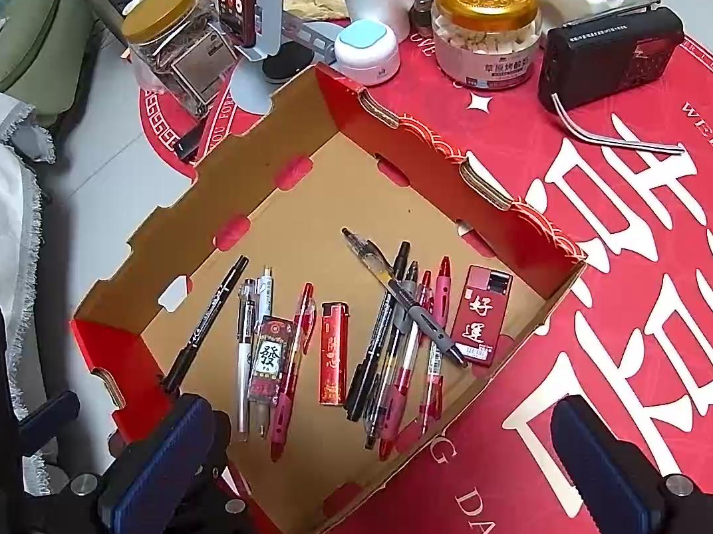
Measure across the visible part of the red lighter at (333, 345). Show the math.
Real size ≈ 7.8 cm
Opposite edges: (332, 406), (335, 302)
Size in pixels = sqrt((335 - 332)^2 + (406 - 302)^2) = 104 px
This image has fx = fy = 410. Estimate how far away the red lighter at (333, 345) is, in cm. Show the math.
Depth = focal length * real size / size in pixels = 410 * 7.8 / 104 = 30.8 cm
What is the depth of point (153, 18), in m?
0.352
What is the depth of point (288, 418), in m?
0.296
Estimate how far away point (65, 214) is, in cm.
102.3
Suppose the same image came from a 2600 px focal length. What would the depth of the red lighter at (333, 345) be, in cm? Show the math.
Depth = focal length * real size / size in pixels = 2600 * 7.8 / 104 = 195.0 cm
